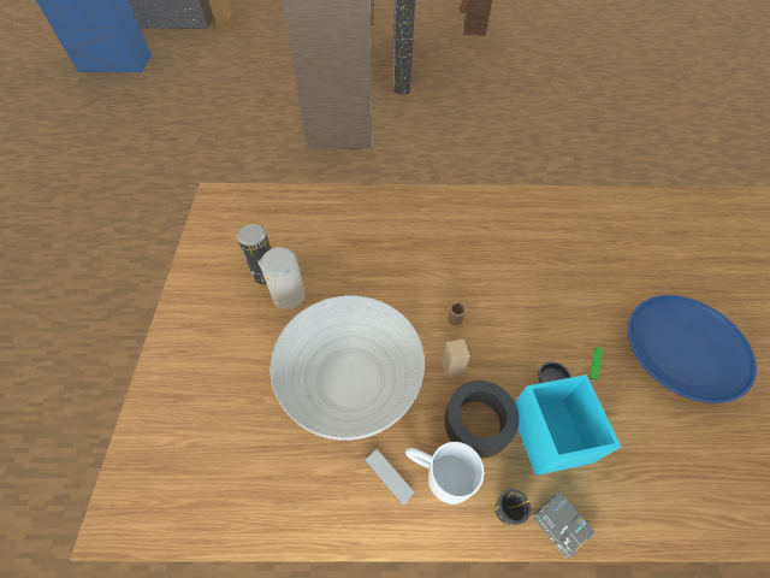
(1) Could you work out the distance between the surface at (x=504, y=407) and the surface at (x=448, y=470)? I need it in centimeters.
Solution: 13.6 cm
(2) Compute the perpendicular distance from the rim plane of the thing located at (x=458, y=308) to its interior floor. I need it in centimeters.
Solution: 3.8 cm
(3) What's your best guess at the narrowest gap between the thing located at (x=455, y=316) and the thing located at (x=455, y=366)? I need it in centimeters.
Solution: 6.9 cm
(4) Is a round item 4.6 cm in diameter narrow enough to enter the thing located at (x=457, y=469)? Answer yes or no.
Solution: Yes
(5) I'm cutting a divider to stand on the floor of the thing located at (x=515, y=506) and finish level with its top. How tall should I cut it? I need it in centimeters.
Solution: 4.0 cm
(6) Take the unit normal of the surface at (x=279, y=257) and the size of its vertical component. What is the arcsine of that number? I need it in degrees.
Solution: 90 degrees
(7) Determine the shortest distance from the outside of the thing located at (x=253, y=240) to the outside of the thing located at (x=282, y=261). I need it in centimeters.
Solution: 1.7 cm
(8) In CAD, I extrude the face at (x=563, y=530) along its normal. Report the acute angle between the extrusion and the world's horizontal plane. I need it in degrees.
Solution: 90 degrees
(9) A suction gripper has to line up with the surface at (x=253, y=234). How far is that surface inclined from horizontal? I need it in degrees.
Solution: 1 degree
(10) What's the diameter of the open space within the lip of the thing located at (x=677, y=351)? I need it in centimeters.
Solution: 21.3 cm
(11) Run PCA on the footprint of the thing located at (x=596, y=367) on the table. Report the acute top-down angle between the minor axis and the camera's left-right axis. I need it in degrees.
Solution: 23 degrees
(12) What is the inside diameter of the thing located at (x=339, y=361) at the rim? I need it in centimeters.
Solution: 25.0 cm
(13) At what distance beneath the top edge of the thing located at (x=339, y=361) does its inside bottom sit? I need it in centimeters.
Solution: 8.6 cm
